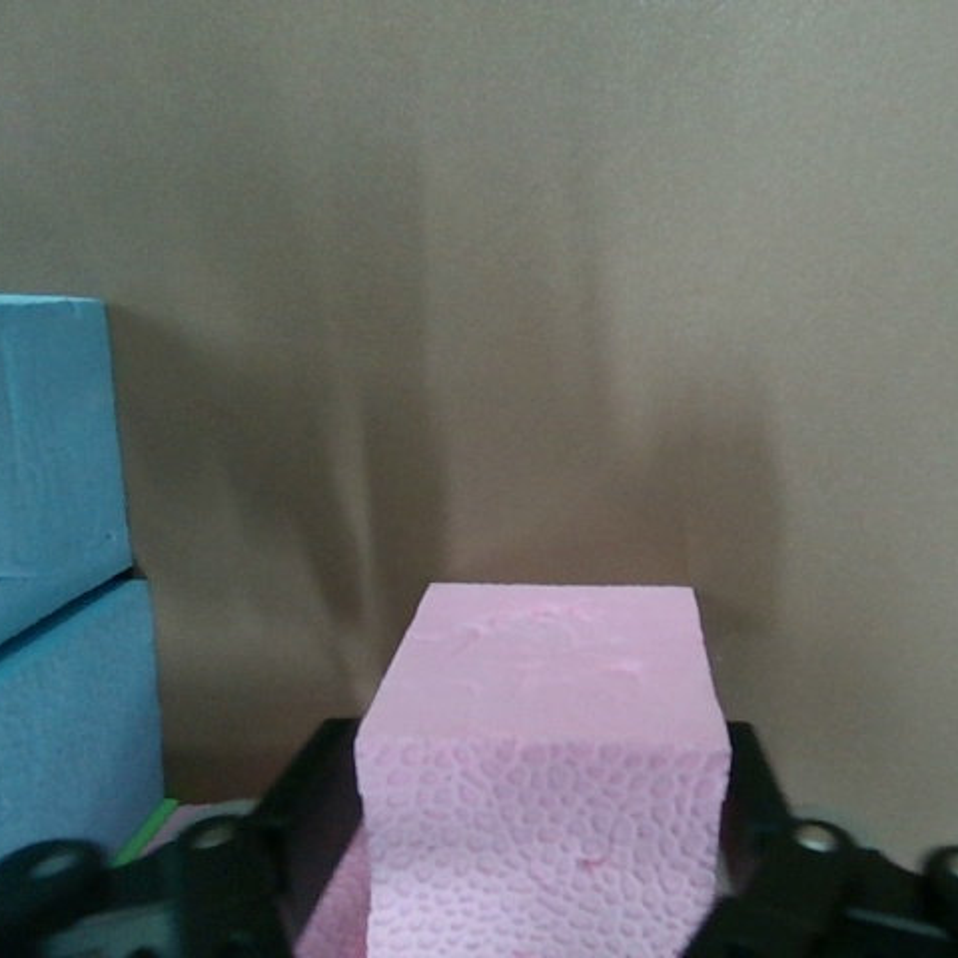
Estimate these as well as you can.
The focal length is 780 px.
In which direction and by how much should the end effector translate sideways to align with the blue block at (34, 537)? From here, 94 mm to the left.
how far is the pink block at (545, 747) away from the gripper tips About 51 mm.
